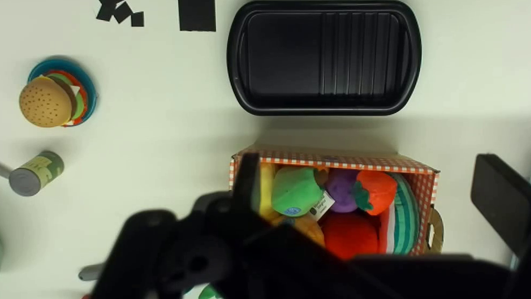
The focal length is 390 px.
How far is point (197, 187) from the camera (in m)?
0.616
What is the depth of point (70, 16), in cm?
54.5
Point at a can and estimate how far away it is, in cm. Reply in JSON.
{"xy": [34, 174], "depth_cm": 54.8}
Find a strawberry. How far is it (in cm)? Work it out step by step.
Location: (377, 191)
Edges: (367, 213), (380, 171)
Span in pixels = √((380 - 367)² + (213 - 171)²) = 44 px
Physical span ≈ 5.3 cm
Depth = focal length · physical span / span in pixels = 390 · 5.3 / 44 = 47.0 cm
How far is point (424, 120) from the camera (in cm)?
57.2
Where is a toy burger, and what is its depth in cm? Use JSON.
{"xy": [48, 100], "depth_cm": 51.2}
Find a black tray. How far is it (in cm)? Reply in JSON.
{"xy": [284, 55], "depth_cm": 54.3}
